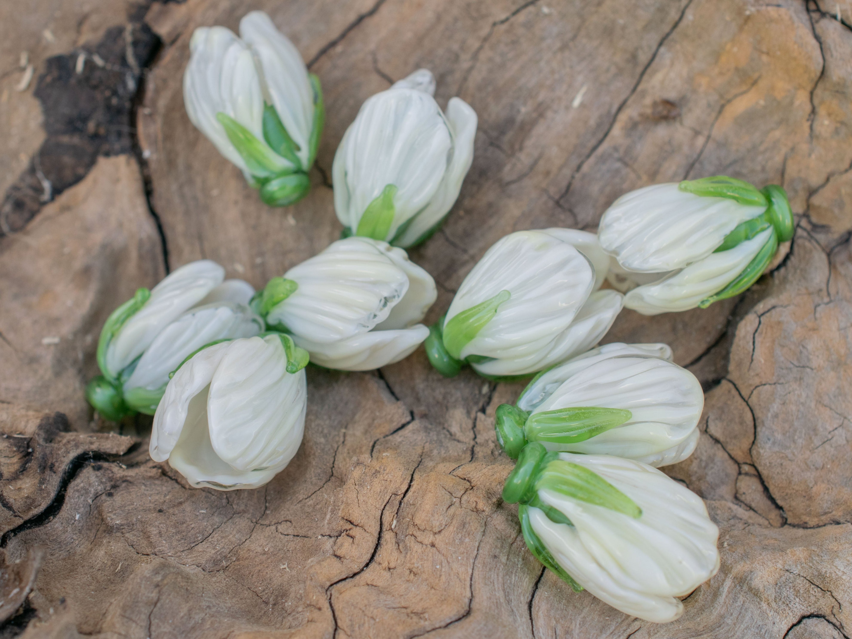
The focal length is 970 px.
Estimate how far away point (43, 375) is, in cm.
10.7
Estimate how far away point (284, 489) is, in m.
0.099
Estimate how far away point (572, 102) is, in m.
0.115
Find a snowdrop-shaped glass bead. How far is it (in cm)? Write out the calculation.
Location: (615, 528)
Edges: (513, 472), (705, 579)
Apparent size = √((705 - 513)² + (579 - 472)²) = 220 px
True size ≈ 1.9 cm
Distance from the camera = focal length · true size / apparent size = 970 · 1.9 / 220 = 8.4 cm
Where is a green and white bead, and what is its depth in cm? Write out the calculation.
Location: (692, 240)
Edges: (613, 261), (792, 216)
Apparent size = √((792 - 613)² + (261 - 216)²) = 185 px
True size ≈ 1.9 cm
Distance from the camera = focal length · true size / apparent size = 970 · 1.9 / 185 = 10.0 cm
